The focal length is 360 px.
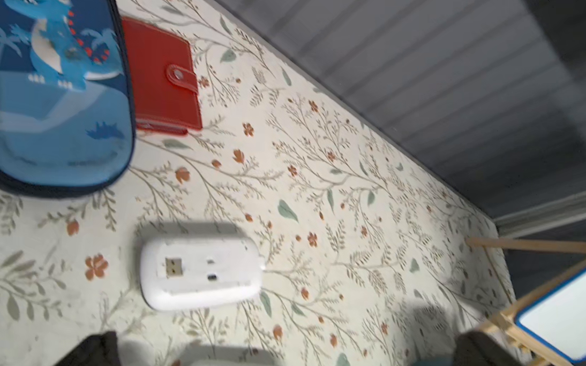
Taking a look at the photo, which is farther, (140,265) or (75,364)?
(140,265)

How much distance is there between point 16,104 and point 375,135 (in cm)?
51.6

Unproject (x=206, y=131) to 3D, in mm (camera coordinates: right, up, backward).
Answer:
(-91, 52, -373)

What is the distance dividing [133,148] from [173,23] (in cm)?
18.3

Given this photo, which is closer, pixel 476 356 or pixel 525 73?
pixel 476 356

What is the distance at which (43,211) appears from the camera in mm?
249

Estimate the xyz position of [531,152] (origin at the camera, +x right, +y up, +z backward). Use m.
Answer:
(0.460, 0.058, -0.712)

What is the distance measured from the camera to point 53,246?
0.248 meters

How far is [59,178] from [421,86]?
53.0 centimetres

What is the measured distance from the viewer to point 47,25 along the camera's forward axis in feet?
0.817

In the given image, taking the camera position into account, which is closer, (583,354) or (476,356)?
(476,356)

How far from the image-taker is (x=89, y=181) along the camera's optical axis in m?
0.245

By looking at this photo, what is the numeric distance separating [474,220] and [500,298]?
5.81 inches

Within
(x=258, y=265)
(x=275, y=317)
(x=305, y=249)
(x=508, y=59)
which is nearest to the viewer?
(x=258, y=265)

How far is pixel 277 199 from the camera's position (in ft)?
1.355

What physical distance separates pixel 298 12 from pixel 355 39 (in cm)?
9.6

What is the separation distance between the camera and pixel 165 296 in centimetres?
26.8

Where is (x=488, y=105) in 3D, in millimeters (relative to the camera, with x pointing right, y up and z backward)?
(333, 126, -617)

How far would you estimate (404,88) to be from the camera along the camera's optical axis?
0.594 metres

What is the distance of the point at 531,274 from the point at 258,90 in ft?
2.372

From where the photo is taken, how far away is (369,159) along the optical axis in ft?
1.916

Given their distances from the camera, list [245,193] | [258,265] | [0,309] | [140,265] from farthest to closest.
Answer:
[245,193], [258,265], [140,265], [0,309]

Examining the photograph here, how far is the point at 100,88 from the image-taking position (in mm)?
266
